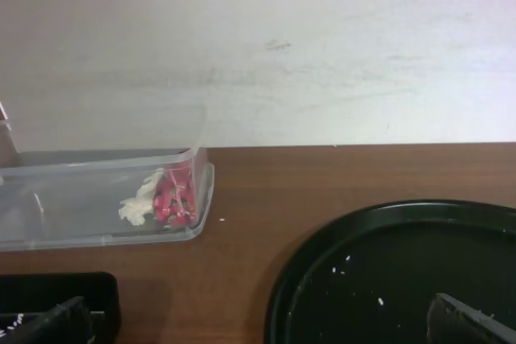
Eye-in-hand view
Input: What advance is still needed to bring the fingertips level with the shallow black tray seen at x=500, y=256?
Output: 21.3 cm.
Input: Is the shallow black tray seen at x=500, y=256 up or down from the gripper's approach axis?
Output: Down.
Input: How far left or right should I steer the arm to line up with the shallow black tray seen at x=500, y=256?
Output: Right: 24.2 cm.
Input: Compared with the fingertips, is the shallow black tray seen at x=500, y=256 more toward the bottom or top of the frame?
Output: Top.
